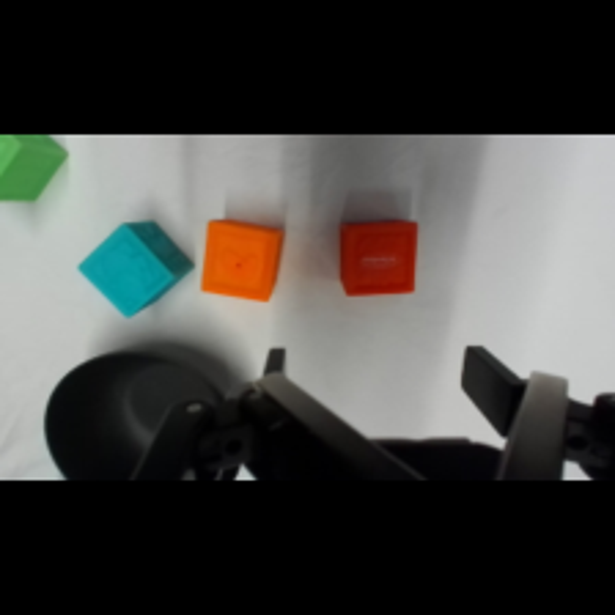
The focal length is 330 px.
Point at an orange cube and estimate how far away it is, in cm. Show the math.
Position in the image: (242, 262)
Endpoints: (207, 254), (275, 265)
Span in pixels = √((275 − 207)² + (265 − 254)²) = 69 px
Actual span ≈ 5.3 cm
Distance from the camera = focal length × actual span / span in pixels = 330 × 5.3 / 69 = 25.3 cm
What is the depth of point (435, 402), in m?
0.344
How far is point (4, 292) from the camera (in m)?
0.317
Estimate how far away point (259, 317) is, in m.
0.321
